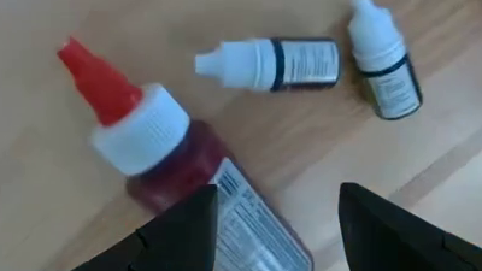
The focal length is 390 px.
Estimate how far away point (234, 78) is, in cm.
12.9
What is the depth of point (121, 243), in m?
0.070
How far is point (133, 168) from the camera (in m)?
0.116
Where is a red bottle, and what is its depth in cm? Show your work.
Location: (162, 147)
Edges: (148, 207), (216, 136)
Span in the image = √((216 - 148)² + (207 - 136)²) = 98 px
True span ≈ 3.1 cm
Distance from the camera = focal length × true span / span in the image = 390 × 3.1 / 98 = 12.3 cm
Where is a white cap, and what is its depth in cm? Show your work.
Location: (137, 142)
Edges: (110, 161), (177, 102)
Span in the image = √((177 - 110)² + (161 - 102)²) = 89 px
True span ≈ 2.6 cm
Distance from the camera = focal length × true span / span in the image = 390 × 2.6 / 89 = 11.4 cm
